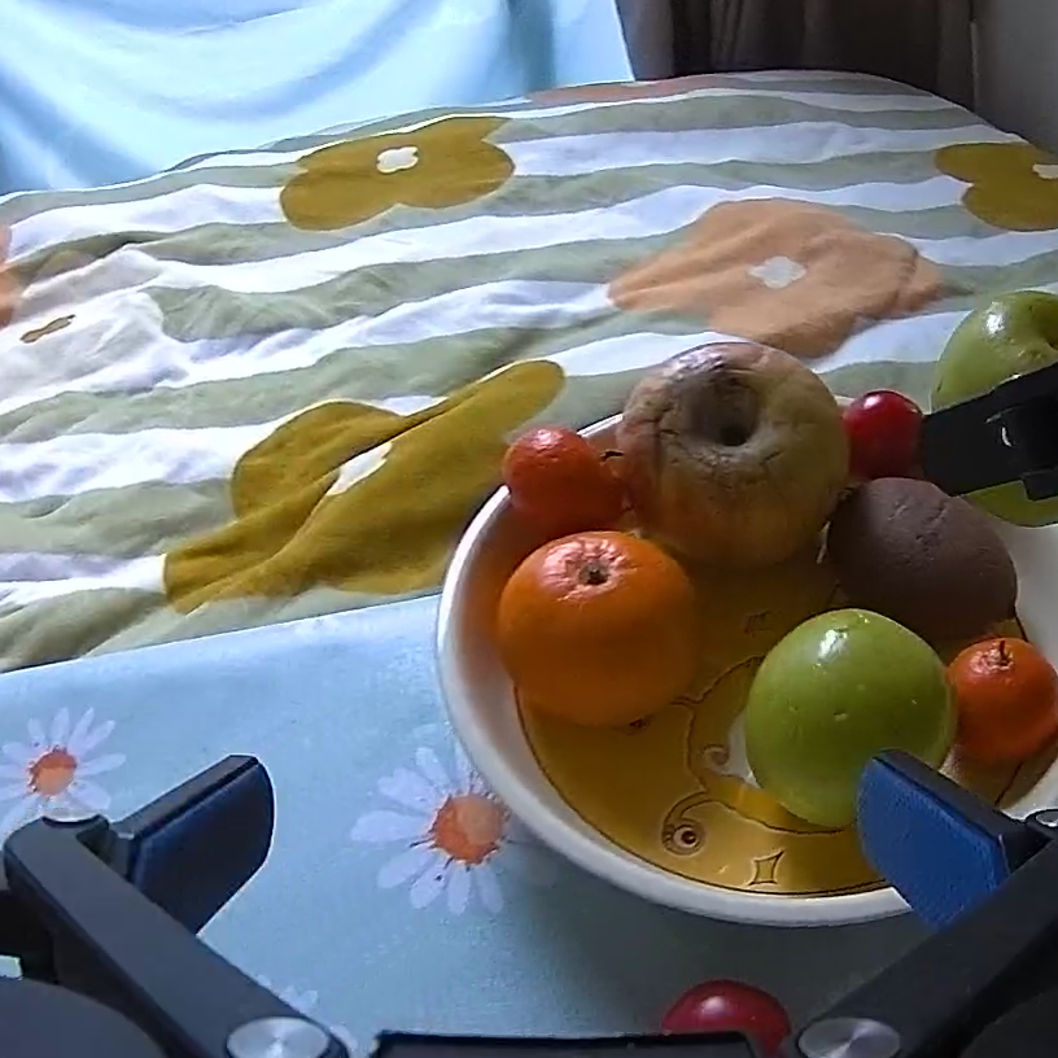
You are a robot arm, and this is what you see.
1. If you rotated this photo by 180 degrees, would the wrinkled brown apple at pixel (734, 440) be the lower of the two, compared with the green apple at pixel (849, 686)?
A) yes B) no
A) yes
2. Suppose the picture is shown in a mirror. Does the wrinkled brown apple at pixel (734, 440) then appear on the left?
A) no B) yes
B) yes
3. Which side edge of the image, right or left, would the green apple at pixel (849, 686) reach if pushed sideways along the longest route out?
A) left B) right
A) left
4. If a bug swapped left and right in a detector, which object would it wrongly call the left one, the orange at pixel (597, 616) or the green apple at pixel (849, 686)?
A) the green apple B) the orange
A) the green apple
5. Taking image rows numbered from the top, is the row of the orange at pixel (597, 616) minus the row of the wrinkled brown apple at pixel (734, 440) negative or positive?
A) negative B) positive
B) positive
